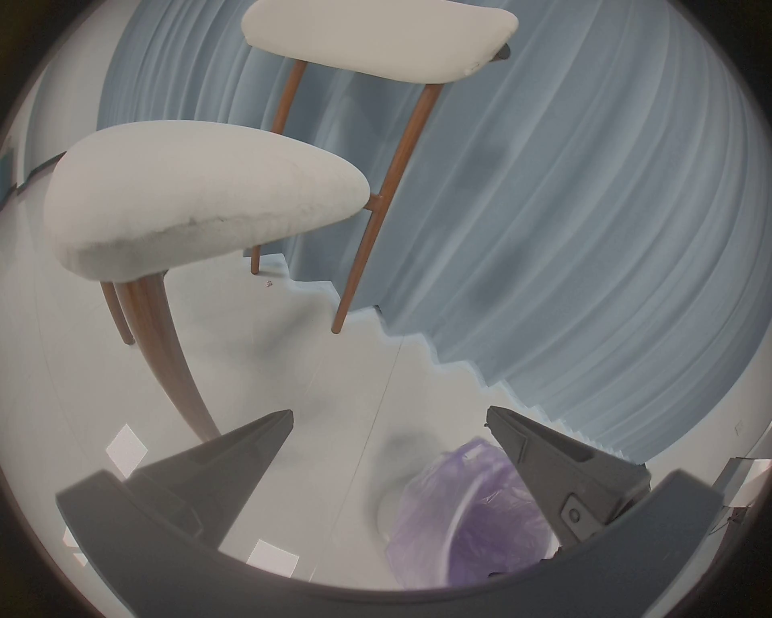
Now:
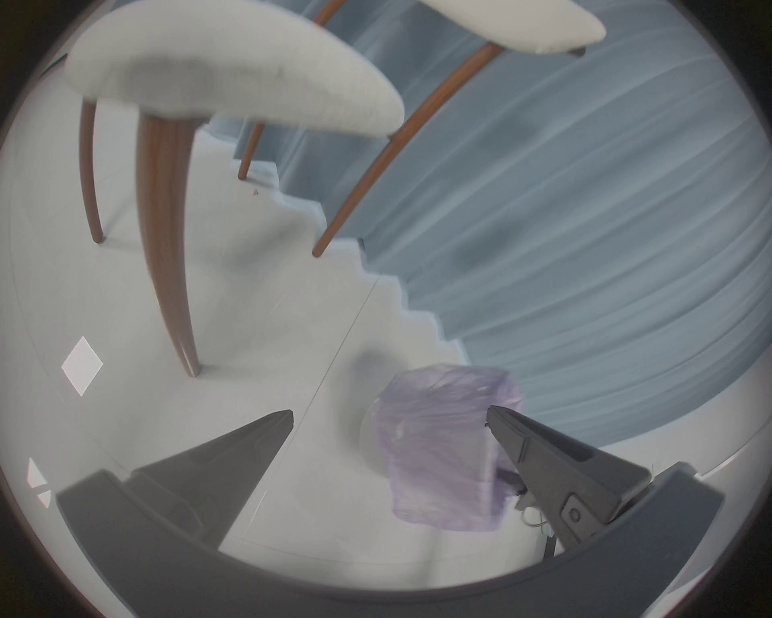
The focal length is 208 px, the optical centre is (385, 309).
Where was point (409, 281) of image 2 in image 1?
[434, 335]
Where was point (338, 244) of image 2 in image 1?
[356, 315]
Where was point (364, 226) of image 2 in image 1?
[377, 293]
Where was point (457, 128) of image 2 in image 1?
[432, 177]
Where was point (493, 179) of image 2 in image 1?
[482, 212]
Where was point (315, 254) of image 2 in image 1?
[334, 330]
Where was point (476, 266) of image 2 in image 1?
[495, 302]
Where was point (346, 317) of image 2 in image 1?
[376, 386]
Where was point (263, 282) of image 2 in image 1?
[288, 367]
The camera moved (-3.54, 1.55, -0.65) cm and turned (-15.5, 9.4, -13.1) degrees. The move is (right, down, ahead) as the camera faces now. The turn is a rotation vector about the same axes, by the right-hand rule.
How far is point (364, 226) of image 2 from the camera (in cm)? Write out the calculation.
Match in image 1: (377, 293)
Lens distortion: small
Corrected for the turn = (377, 293) rotated by (15.5, -9.4, 13.1) degrees = (352, 228)
Parallax in x = 352 - 364 = -12 px
Pixels from centre = 352 - 385 = -33 px
Depth = (focal length * move right - pixels from centre * move ahead) / parallax = (208 * (-3.54) - (-33) * (-0.65)) / (-12) = (-736.32 - 21.45) / (-12) = -757.77 / (-12) = 63.1 cm
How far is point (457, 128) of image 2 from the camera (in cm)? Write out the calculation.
Match in image 1: (432, 177)
Lens distortion: too large to triangulate
Depth by eye ≈ 36.7 cm
